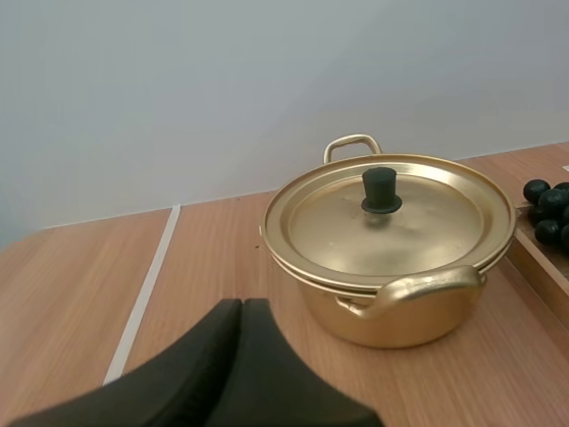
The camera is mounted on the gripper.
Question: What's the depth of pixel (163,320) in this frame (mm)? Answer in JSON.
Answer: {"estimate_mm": 330}

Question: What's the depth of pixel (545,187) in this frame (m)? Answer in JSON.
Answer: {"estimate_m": 0.324}

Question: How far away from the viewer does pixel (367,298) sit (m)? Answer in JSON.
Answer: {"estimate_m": 0.220}

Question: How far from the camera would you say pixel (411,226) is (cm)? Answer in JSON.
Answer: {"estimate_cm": 25.5}

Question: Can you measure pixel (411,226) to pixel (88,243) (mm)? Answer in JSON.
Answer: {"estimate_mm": 381}

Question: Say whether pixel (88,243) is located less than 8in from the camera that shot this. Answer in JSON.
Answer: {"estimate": false}

